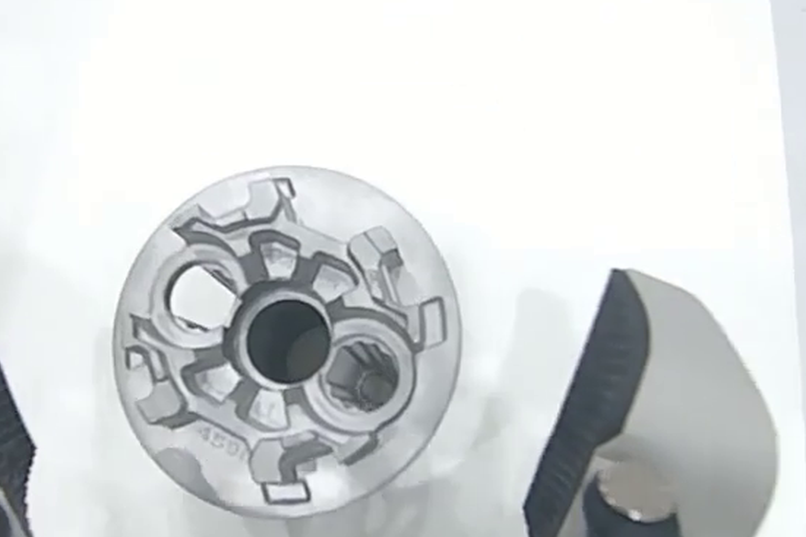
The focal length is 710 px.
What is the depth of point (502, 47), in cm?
17.5
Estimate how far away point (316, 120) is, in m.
0.18
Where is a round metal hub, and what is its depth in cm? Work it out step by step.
Pixel: (287, 322)
Opposite edges: (279, 168), (295, 515)
Size in pixels = √((295 − 279)² + (515 − 168)²) = 347 px
Real size ≈ 5.3 cm
Distance = focal length × real size / size in pixels = 710 × 5.3 / 347 = 10.8 cm
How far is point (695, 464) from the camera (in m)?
0.08
